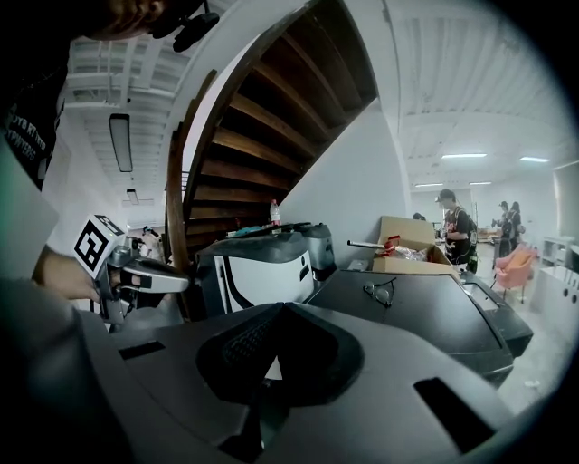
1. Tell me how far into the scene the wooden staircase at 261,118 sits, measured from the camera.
It's roughly 85.8 cm from the lens.
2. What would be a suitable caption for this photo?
A wide-angle gripper camera looks out over a bright indoor workspace with a curving staircase and dark cases.
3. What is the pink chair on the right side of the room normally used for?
Sitting on
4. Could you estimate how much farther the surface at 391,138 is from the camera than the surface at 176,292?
Close to 100.0 cm.
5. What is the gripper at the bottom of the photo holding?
Nothing that can be seen
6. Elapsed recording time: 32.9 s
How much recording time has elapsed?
The elapsed recording time is 32.9 seconds.
